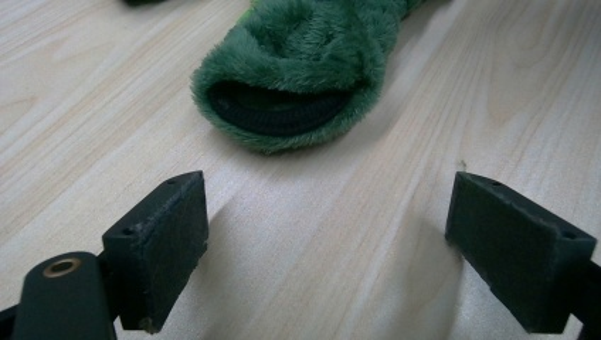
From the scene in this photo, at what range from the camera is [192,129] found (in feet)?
0.404

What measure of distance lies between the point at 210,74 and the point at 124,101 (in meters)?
0.053

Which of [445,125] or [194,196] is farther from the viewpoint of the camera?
[445,125]

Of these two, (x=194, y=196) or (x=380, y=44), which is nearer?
(x=194, y=196)

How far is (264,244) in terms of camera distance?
0.334ft

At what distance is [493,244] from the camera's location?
7.0cm

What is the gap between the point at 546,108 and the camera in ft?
0.420

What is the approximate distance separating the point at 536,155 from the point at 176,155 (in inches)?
5.45

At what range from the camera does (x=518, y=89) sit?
0.437 feet

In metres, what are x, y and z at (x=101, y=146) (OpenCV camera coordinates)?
(-0.078, -0.009, 0.119)

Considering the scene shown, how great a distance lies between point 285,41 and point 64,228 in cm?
10.1

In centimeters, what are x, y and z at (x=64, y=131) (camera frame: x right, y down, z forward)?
(-9.5, -1.6, 12.3)

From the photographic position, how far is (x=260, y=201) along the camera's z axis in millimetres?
109

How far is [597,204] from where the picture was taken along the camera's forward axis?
10.8cm

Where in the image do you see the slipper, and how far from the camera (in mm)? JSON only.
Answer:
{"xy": [301, 67], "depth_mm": 102}

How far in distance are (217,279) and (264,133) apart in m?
0.050

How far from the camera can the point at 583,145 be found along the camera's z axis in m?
0.120

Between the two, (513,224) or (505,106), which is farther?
(505,106)
